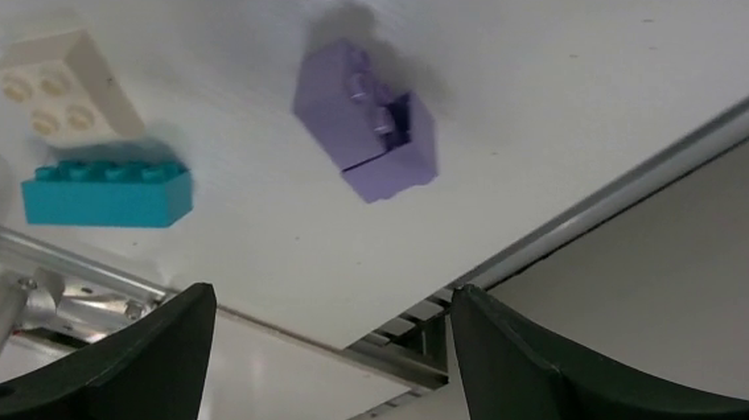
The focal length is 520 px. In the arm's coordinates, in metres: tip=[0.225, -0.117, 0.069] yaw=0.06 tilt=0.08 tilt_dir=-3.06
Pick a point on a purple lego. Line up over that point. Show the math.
Purple lego: pixel (374, 134)
Where the gripper would land: (344, 157)
Error right in the picture ≈ 0.010 m
Error up in the picture ≈ 0.010 m
Picture right, in the arm's axes = (cos(yaw), sin(yaw)) = (cos(0.06), sin(0.06)) = (0.998, 0.060)
Picture up, in the arm's axes = (-sin(yaw), cos(yaw)) = (-0.060, 0.998)
Move = error right × picture right + error up × picture up = 0.010 × (0.998, 0.060) + 0.010 × (-0.060, 0.998) = (0.009, 0.011) m
New position = tip + move = (0.225, -0.117) + (0.009, 0.011) = (0.234, -0.106) m
Distance to move = √(0.009² + 0.011²) = 0.014 m
Lined up already (within 0.02 m)? 0.014 < 0.02, so yes
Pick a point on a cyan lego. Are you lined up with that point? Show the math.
Cyan lego: pixel (69, 193)
Where the gripper would land: (344, 157)
Error right in the picture ≈ -0.116 m
Error up in the picture ≈ -0.030 m
Picture right, in the arm's axes = (cos(yaw), sin(yaw)) = (cos(0.06), sin(0.06)) = (0.998, 0.060)
Picture up, in the arm's axes = (-sin(yaw), cos(yaw)) = (-0.060, 0.998)
Move = error right × picture right + error up × picture up = -0.116 × (0.998, 0.060) + (-0.030) × (-0.060, 0.998) = (-0.114, -0.037) m
New position = tip + move = (0.225, -0.117) + (-0.114, -0.037) = (0.111, -0.154) m
Distance to move = √((-0.114)² + (-0.037)²) = 0.120 m
Lined up (within 0.02 m)? 0.120 ≥ 0.02, so no
